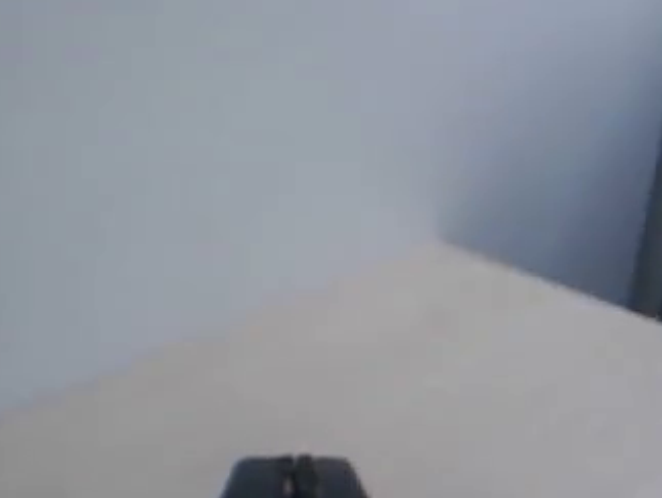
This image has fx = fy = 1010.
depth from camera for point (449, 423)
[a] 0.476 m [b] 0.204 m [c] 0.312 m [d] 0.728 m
d

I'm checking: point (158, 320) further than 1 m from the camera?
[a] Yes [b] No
b

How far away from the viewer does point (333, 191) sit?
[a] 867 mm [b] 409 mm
a

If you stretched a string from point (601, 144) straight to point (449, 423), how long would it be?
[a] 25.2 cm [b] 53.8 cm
b

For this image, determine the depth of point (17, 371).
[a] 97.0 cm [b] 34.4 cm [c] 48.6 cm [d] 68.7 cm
d

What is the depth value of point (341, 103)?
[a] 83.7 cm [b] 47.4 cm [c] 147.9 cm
a

